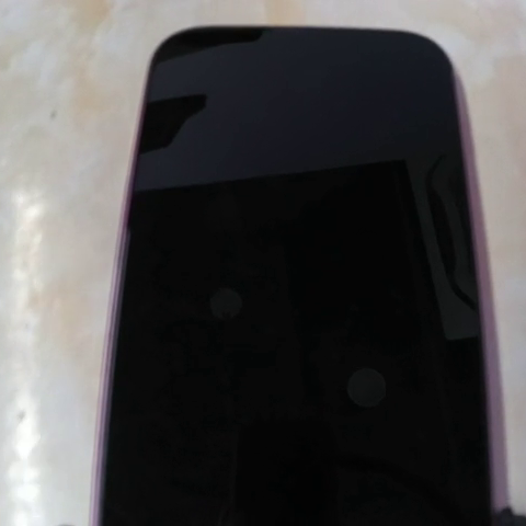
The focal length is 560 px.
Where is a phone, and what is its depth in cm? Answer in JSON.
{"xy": [297, 378], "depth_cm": 9.9}
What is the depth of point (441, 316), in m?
0.104
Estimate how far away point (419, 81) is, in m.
0.123
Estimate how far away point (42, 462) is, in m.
0.102
